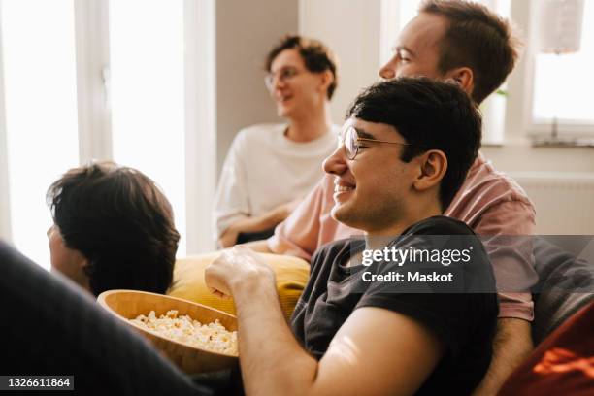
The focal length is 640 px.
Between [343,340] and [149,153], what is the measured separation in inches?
106

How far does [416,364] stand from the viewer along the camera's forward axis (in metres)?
0.90

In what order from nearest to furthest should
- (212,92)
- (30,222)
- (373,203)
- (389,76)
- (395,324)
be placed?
(395,324), (373,203), (389,76), (30,222), (212,92)

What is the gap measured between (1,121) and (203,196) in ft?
4.54

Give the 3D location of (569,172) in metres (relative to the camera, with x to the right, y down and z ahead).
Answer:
(1.72, -0.16, 4.07)

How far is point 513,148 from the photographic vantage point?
13.5ft

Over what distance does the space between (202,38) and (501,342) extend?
2877 millimetres

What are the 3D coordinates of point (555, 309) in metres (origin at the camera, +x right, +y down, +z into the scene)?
(0.48, 0.21, 1.19)

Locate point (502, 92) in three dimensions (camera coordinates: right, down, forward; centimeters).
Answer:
(121, -62, 380)

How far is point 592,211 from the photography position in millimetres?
3805

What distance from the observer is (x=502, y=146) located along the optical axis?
4117 mm

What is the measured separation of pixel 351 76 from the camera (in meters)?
3.91

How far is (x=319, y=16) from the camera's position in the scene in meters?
3.85

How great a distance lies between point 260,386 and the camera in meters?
0.94

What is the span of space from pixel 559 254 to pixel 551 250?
37mm

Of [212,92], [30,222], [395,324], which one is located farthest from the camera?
[212,92]

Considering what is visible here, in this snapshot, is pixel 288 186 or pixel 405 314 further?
pixel 288 186

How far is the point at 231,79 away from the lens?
3475 millimetres

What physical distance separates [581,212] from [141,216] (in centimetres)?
309

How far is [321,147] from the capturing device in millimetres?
3041

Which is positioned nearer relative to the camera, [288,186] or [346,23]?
[288,186]

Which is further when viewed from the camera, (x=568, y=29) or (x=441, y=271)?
(x=568, y=29)

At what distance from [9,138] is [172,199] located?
114 centimetres
